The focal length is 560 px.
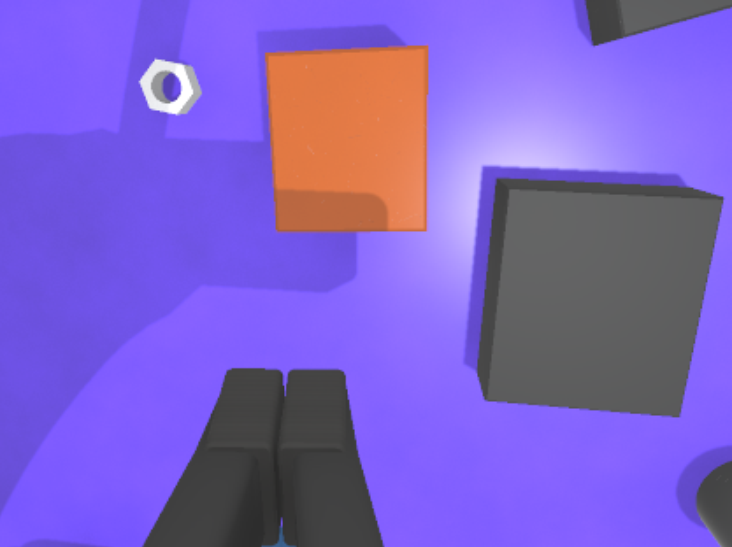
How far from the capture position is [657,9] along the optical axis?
0.17 m

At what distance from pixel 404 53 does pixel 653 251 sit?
11.5 cm

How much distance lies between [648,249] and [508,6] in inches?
4.03

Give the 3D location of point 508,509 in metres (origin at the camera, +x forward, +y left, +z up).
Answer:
(0.268, -0.065, -0.108)

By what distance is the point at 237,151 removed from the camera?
226mm

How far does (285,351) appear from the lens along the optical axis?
252 millimetres

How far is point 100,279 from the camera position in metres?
0.25

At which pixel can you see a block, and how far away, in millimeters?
[350, 139], 167 millimeters

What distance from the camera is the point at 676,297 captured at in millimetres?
206

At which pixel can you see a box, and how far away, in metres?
(594,293), 0.208 metres

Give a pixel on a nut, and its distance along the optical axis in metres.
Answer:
(157, 92), 0.215 metres

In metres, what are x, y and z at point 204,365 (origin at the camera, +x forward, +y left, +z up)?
(0.257, 0.075, -0.042)

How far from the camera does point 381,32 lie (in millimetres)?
209

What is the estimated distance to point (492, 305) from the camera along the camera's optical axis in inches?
8.54

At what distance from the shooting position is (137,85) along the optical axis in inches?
8.69

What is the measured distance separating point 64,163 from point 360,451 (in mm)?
185

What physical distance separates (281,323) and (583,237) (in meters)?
0.13
